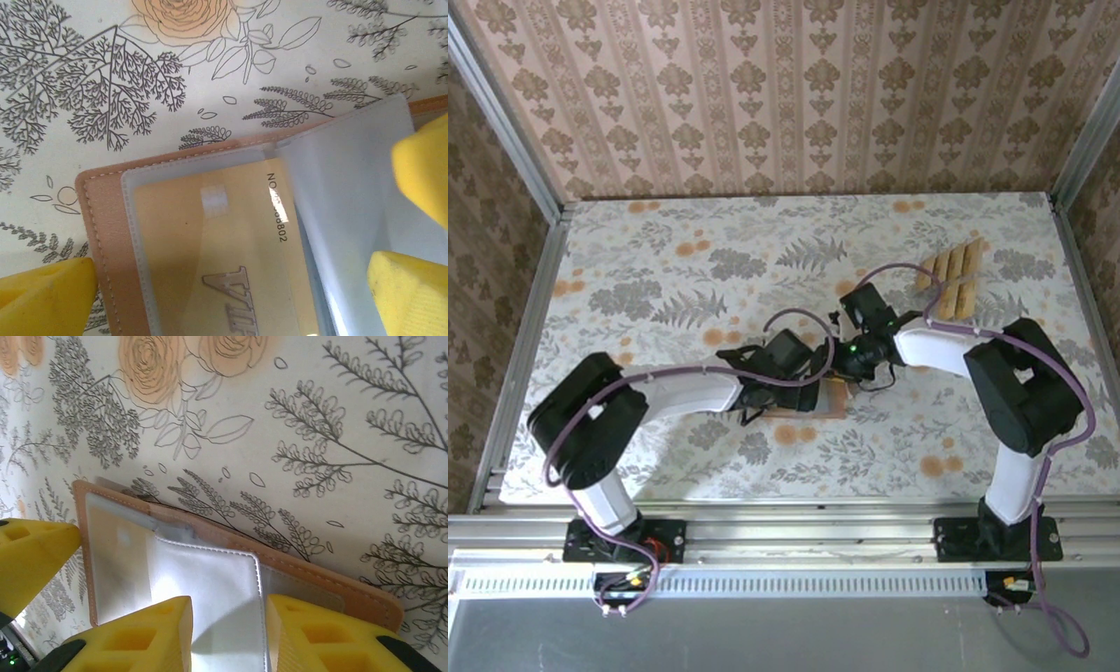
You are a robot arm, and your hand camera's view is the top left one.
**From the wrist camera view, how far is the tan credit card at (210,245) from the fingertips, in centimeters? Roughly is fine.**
1

